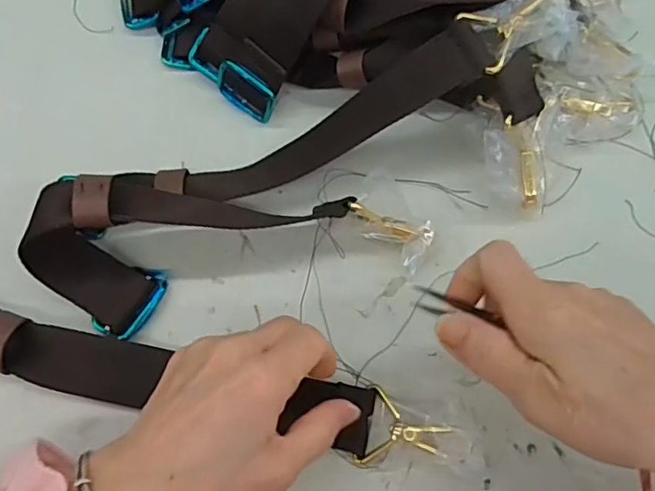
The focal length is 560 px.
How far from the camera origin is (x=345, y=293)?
0.345 metres

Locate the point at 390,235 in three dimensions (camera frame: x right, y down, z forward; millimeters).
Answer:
(39, -6, 345)

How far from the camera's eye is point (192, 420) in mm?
236

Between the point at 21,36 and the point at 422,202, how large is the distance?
1.041ft

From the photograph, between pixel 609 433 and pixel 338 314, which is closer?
pixel 609 433

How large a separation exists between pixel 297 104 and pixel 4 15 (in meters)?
0.229

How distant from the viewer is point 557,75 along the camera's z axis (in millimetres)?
375

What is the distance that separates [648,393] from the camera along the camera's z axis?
0.654 ft

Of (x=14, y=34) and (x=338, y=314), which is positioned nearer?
(x=338, y=314)

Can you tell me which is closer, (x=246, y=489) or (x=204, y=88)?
(x=246, y=489)

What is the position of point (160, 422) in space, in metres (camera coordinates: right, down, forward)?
(-0.071, 0.076, 0.242)

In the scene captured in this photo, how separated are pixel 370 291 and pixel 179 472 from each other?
0.158 m

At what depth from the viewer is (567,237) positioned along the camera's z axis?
13.82 inches

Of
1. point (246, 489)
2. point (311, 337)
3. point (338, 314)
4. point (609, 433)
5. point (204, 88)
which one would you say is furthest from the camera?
point (204, 88)

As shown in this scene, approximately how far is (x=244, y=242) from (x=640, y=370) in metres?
0.233

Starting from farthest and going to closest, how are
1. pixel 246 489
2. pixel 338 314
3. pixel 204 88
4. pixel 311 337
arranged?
pixel 204 88, pixel 338 314, pixel 311 337, pixel 246 489

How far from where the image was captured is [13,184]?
1.271 feet

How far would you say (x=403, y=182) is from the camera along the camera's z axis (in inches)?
14.46

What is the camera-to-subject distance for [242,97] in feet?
1.265

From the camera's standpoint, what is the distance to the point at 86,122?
0.404 metres

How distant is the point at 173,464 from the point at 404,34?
285 mm

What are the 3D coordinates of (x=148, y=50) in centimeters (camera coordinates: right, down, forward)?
(-13.0, -14.2, 41.2)

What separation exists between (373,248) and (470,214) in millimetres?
67
